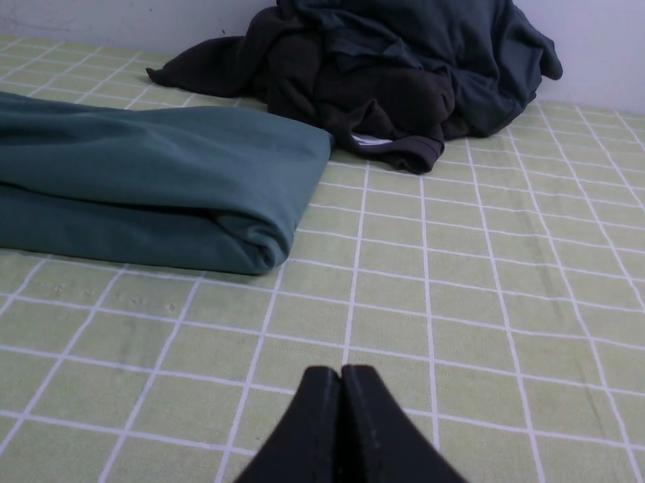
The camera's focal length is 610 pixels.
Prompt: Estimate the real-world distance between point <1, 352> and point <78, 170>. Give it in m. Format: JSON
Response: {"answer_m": 0.115}

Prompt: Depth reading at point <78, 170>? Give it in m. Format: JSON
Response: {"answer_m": 0.365}

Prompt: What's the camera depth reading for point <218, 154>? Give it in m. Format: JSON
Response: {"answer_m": 0.406}

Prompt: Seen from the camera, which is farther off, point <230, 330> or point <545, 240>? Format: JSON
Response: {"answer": "point <545, 240>"}

